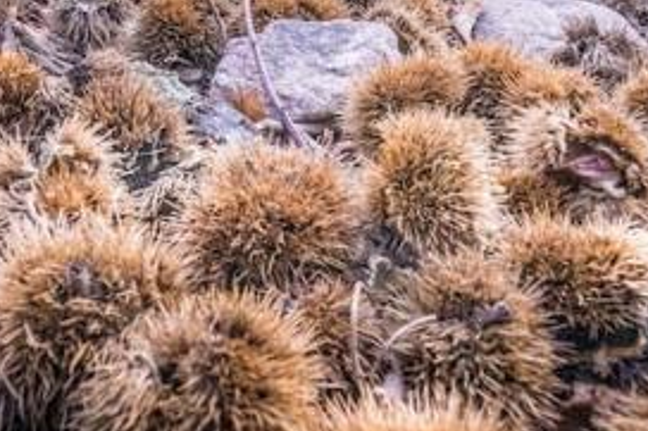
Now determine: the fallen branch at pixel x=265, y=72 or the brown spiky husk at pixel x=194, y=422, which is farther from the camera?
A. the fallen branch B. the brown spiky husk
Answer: A
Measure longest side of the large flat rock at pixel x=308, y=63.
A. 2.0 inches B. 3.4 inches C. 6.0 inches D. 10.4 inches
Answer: B
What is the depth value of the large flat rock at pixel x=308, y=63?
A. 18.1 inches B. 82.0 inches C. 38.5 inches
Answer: A
